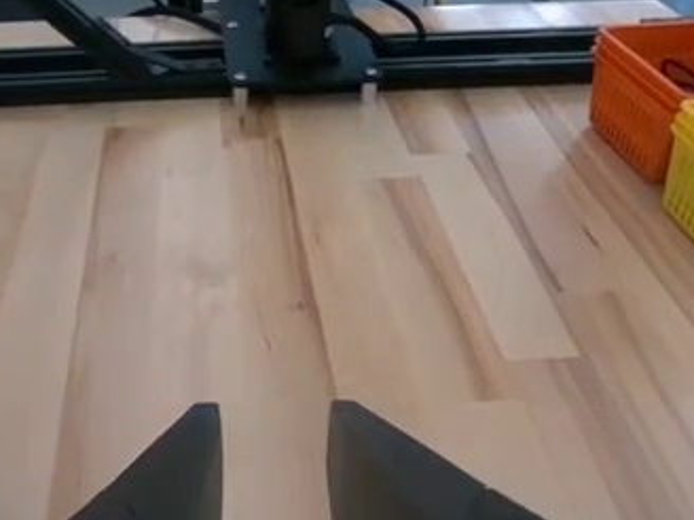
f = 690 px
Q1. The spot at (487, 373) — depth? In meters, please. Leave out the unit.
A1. 0.374

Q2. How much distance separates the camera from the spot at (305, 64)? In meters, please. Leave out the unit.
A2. 0.586

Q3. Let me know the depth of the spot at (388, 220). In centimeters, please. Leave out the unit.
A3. 46.8

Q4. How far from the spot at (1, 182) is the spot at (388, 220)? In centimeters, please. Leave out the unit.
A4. 27.4

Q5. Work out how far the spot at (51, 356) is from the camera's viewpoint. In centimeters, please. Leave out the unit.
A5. 34.5

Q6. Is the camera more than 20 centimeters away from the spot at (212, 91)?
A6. yes

